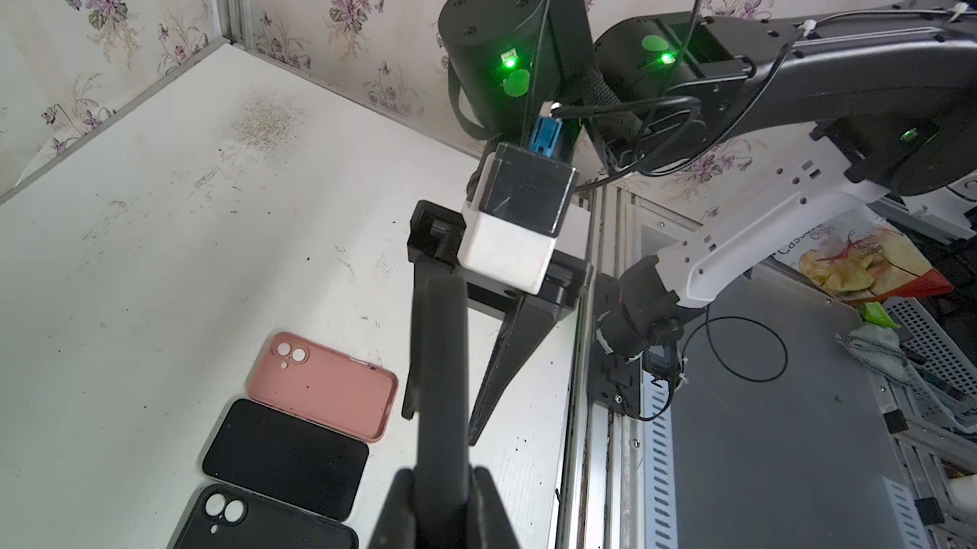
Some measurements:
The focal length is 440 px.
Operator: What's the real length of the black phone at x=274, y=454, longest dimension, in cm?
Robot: Roughly 14.6 cm
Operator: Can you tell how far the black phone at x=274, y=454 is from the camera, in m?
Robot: Roughly 0.426 m
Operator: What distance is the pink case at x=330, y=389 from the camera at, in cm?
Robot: Roughly 48.1 cm
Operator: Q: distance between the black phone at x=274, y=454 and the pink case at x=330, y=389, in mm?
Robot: Roughly 80 mm
